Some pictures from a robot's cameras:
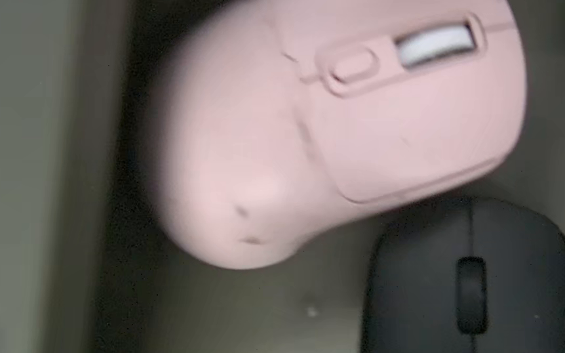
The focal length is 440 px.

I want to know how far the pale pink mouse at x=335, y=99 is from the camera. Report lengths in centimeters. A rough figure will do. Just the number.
10
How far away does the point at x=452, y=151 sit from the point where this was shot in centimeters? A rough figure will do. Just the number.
10
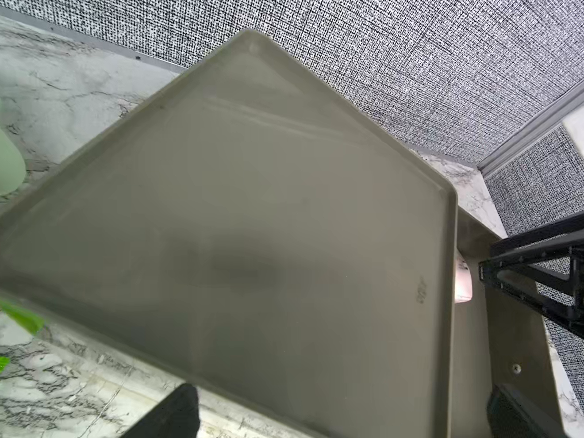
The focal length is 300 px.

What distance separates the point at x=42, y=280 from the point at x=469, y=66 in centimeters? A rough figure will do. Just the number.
66
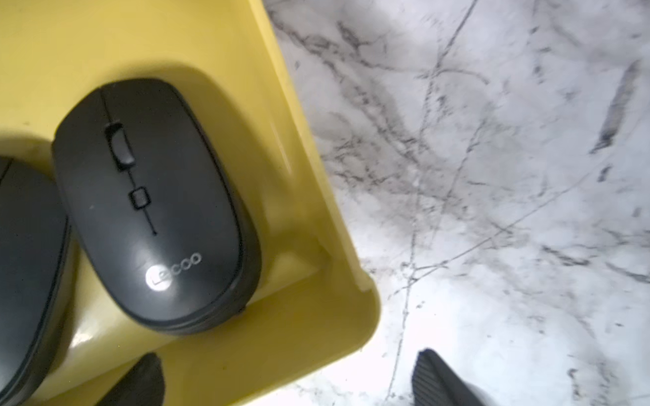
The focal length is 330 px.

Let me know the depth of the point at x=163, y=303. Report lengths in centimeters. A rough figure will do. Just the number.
11
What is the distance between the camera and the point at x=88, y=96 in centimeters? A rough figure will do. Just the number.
11
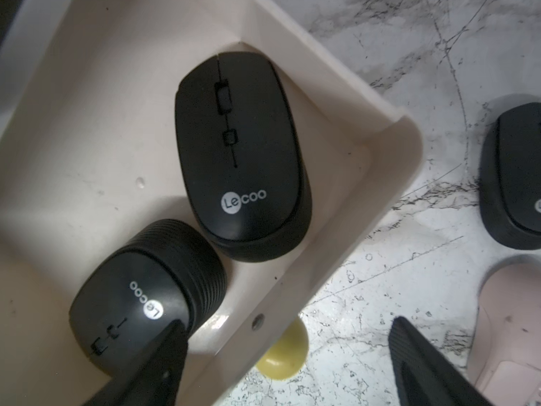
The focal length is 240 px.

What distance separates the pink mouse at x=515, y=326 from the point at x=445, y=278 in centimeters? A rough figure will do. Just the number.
5
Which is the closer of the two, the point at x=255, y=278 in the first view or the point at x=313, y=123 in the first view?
point at x=313, y=123 in the first view
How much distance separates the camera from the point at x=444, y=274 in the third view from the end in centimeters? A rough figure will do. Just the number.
19
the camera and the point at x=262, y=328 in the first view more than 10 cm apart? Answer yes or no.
Yes.
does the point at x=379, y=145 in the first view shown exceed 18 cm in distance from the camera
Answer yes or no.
No.
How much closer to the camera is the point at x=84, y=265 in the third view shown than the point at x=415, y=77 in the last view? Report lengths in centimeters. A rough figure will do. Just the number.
6
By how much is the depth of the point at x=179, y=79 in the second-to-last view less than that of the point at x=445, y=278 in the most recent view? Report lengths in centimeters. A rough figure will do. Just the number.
6
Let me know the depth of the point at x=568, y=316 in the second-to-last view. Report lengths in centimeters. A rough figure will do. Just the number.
20
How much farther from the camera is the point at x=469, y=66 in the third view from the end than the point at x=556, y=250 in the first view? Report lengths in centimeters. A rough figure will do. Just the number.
43
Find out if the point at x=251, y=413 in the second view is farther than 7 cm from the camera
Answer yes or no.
Yes.
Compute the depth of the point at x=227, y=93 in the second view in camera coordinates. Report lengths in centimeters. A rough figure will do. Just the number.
18
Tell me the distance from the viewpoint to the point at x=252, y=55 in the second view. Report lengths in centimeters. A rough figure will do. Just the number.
21
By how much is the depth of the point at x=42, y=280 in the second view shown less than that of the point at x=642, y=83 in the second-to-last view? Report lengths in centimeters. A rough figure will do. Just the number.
8
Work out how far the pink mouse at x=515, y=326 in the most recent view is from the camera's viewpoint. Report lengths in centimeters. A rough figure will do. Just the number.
16
